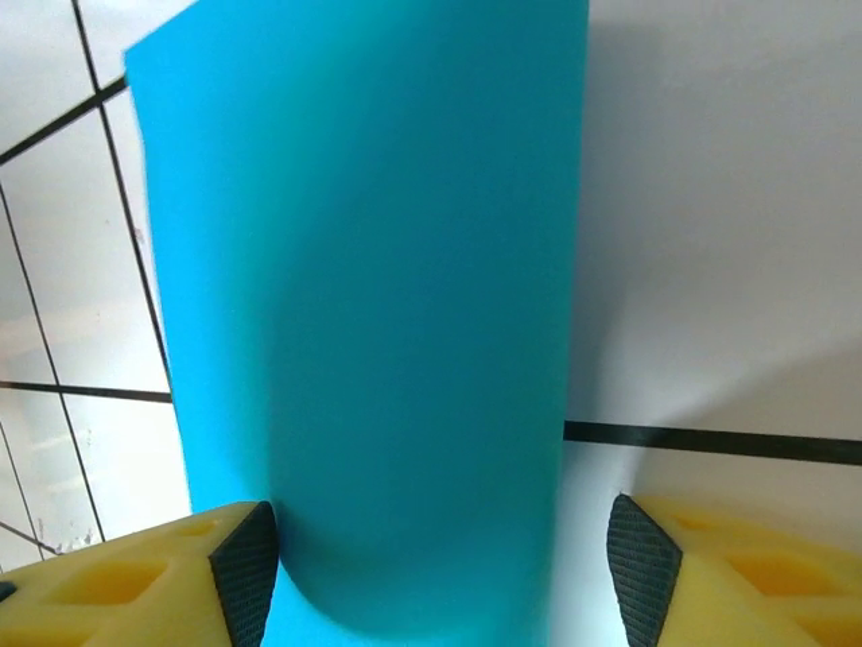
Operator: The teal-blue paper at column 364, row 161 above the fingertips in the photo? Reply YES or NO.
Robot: YES
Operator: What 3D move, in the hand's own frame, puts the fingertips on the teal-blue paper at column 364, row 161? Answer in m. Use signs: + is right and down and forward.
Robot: (-0.012, -0.059, 0.014)
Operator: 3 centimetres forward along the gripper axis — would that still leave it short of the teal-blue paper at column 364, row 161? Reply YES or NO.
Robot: NO
